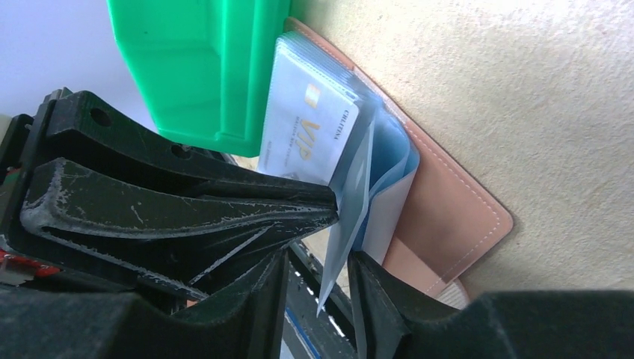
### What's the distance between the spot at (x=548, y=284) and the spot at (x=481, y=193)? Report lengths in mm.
Close to 38 millimeters.

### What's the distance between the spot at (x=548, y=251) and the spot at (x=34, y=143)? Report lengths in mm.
Close to 175 millimeters.

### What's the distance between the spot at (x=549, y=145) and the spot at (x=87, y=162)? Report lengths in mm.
Close to 157 millimeters.

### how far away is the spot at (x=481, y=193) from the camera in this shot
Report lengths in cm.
That's 12 centimeters.

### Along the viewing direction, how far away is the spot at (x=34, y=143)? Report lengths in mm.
It's about 105 millimeters away.

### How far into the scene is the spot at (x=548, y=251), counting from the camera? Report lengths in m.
Approximately 0.11 meters.

